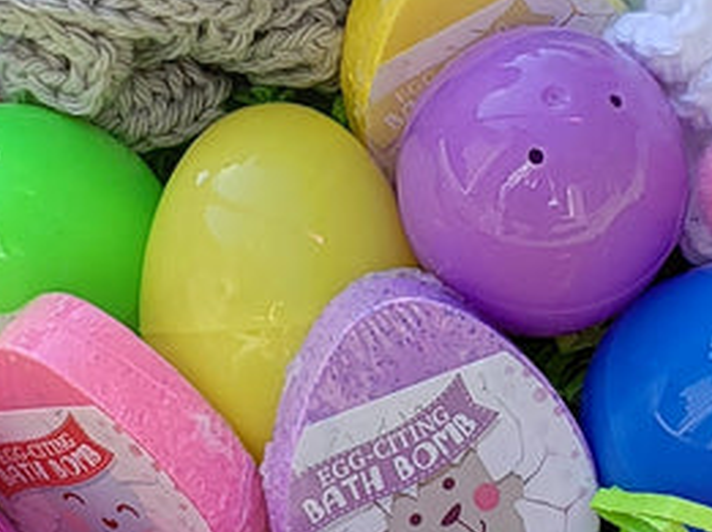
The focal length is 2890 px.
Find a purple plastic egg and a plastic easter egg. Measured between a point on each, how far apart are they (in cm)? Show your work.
Purple plastic egg: pixel (544, 178), depth ≈ 43.0 cm
Plastic easter egg: pixel (260, 252), depth ≈ 44.1 cm
Gap in the image plane ≈ 4.5 cm
Depth gap = 44.1 - 43.0 = 1.1 cm
Total distance = √(gap in the image plane² + depth gap²) = √(4.5² + 1.1²) = 4.6 cm
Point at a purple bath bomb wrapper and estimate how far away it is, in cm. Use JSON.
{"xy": [424, 470], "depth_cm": 42.9}
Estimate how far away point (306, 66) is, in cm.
47.2
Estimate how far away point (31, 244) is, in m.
0.444
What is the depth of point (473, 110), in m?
0.437
